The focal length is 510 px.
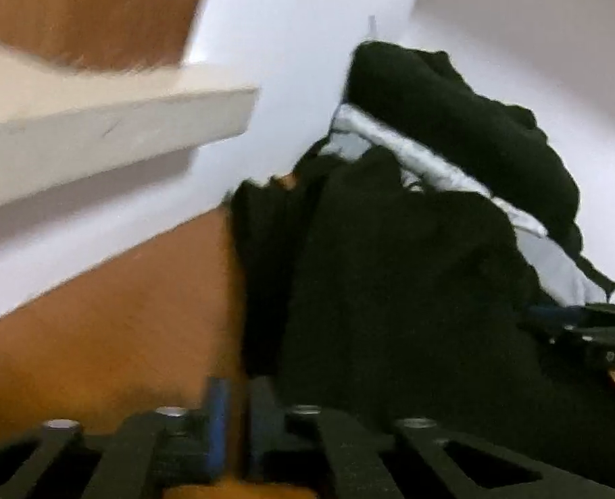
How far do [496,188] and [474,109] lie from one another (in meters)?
0.088

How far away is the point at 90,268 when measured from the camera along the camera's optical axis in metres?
0.257

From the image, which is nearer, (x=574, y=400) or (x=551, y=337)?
(x=574, y=400)

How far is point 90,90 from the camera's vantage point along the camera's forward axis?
15.2 centimetres

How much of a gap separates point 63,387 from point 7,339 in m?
0.036

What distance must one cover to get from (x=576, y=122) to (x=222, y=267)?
2.060 feet

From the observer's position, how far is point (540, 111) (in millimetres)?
695

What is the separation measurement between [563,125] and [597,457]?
0.580 m

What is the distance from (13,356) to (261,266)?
160 mm

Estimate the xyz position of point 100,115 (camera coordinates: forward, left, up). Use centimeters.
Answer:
(14.7, 6.4, 4.3)

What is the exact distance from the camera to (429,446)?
0.285 ft

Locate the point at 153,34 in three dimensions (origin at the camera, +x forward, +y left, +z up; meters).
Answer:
(0.185, 0.060, 0.088)

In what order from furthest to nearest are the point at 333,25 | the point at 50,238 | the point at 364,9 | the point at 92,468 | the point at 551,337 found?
1. the point at 364,9
2. the point at 333,25
3. the point at 551,337
4. the point at 50,238
5. the point at 92,468

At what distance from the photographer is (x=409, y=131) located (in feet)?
1.783

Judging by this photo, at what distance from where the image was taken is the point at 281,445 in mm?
94

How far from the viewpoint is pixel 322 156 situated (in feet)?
1.664

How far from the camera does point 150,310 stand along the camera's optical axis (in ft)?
0.825

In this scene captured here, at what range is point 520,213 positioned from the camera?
1.711ft

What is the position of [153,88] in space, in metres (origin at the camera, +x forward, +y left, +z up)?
(0.179, 0.056, 0.061)

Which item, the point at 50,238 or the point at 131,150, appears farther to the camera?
the point at 50,238

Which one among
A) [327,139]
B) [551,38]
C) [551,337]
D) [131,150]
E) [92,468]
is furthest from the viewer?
[551,38]

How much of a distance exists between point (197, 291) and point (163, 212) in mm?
59

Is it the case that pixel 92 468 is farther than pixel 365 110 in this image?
No
